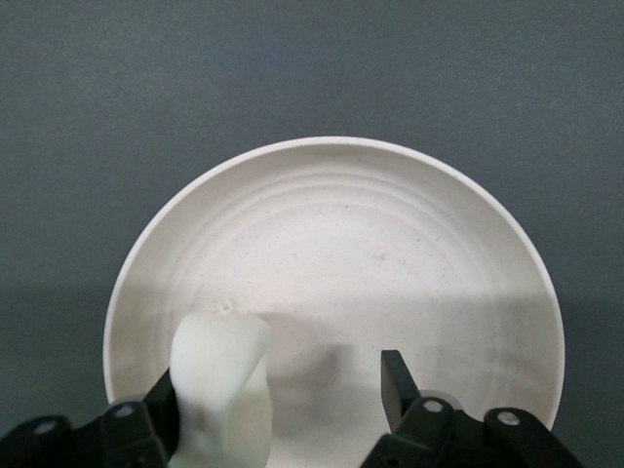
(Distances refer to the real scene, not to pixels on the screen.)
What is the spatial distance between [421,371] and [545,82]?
0.148 metres

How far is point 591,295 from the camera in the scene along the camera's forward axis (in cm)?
18.3

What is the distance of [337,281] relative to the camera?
182 mm

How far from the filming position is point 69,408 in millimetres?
199

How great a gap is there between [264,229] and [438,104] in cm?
9.9

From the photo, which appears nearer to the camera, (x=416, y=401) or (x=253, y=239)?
(x=416, y=401)

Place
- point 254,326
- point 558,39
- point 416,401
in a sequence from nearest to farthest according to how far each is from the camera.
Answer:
1. point 416,401
2. point 254,326
3. point 558,39

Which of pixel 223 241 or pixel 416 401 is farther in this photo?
pixel 223 241

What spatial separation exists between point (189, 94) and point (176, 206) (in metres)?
0.058

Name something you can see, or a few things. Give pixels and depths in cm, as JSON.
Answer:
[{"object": "bun", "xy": [221, 385], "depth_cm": 12.7}, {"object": "plate", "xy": [389, 253], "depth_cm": 17.9}]

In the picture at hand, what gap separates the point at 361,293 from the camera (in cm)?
18.3

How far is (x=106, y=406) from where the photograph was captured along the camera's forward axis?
19.9cm

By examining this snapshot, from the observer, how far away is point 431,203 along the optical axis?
0.167 m

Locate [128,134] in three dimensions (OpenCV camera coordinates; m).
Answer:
(-0.089, -0.050, 0.179)

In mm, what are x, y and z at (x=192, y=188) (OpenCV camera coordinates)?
(-50, -20, 155)

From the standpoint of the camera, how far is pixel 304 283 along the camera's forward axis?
0.183m

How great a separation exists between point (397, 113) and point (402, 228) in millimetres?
53

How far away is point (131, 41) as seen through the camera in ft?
0.568
